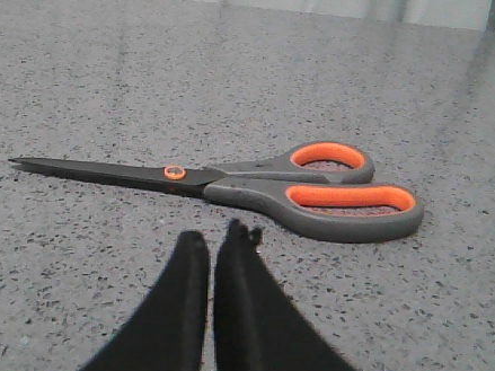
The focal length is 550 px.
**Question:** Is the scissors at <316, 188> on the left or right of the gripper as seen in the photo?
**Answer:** right

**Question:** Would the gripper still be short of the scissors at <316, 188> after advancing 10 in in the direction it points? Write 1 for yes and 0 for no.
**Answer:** 0

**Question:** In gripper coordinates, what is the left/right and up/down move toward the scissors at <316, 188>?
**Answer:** 2.1 in right, 2.4 in down

